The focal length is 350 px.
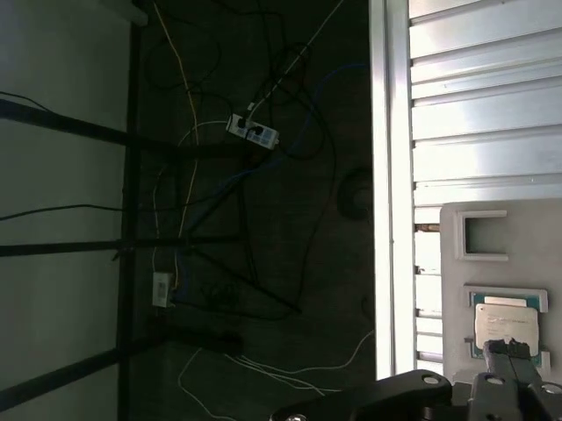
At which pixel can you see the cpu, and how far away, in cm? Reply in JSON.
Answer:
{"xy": [505, 320], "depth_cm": 23.5}

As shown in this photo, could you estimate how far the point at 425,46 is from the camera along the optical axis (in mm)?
275

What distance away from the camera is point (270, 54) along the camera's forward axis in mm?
1140

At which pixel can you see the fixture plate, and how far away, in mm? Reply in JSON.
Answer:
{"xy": [536, 245], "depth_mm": 230}

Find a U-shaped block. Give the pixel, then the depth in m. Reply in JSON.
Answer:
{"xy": [480, 236], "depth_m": 0.247}

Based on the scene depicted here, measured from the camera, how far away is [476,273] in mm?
248

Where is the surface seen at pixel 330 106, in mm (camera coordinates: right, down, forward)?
(152, -329, 1034)

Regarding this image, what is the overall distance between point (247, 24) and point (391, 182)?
3.672 ft

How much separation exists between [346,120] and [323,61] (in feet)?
0.664

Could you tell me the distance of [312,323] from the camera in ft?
3.459

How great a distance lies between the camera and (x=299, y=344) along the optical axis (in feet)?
3.525

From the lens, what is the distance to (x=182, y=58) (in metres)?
1.316

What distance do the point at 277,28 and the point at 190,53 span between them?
37.9cm

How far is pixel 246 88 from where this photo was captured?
1.193m

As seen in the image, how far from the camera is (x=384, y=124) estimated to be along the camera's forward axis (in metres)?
0.280

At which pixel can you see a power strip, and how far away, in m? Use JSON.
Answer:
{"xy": [252, 131], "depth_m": 1.155}

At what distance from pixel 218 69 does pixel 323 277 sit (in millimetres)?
817

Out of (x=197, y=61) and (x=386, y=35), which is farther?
(x=197, y=61)

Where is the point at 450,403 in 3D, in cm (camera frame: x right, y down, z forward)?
(5.0, 5.4, 10.0)

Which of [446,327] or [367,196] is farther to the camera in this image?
[367,196]

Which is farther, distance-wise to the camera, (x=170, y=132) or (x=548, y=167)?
(x=170, y=132)

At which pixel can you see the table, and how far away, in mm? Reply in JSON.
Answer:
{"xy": [482, 88], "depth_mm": 259}
